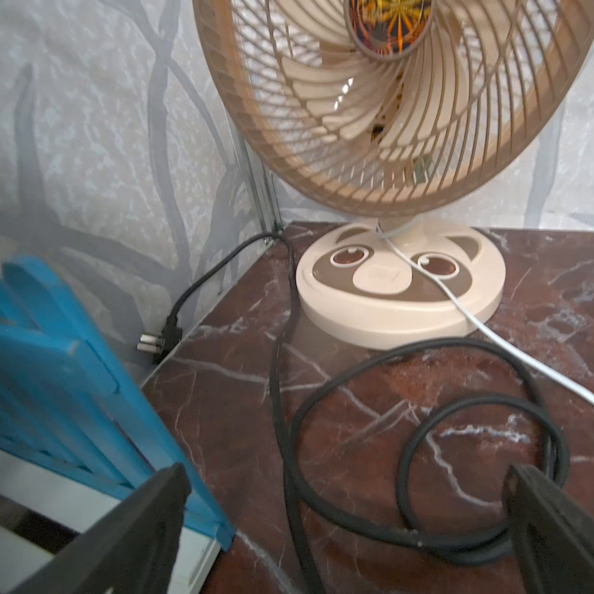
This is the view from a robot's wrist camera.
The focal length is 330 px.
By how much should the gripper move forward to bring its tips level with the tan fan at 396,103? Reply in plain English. To be level with the tan fan at 396,103, the gripper must still advance 17.8 cm.
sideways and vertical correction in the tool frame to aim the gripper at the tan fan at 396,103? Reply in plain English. The alignment correction needed for the tan fan at 396,103 in the gripper's frame is 3.3 cm right and 9.4 cm up.
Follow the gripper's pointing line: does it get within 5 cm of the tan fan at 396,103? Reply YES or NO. NO.
